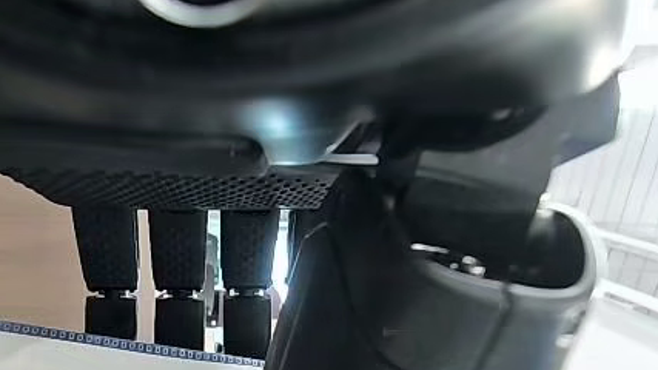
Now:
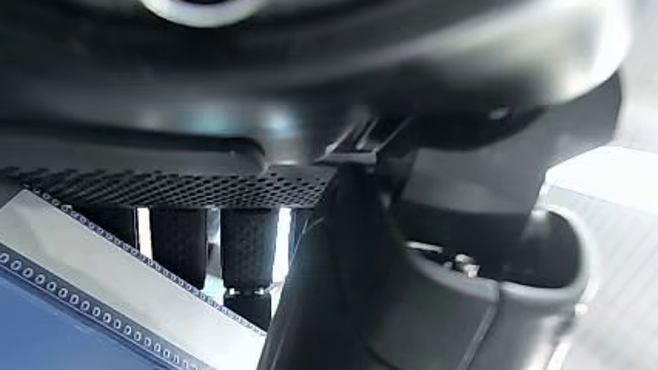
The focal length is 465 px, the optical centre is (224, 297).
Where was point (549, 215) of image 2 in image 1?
on the gripper
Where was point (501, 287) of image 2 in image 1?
on the gripper
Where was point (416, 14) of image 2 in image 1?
on the gripper
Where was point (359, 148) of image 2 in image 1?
on the gripper
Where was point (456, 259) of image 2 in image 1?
on the gripper
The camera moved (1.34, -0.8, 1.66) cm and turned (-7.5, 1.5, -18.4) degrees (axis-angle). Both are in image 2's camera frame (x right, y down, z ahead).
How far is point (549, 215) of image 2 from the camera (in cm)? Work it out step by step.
Same point in image 1: it moves with the camera, so can't triangulate
Depth by eye ≈ 5.8 cm
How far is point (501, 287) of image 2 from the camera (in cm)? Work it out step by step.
Same point in image 1: it moves with the camera, so can't triangulate
Depth by eye ≈ 5.3 cm
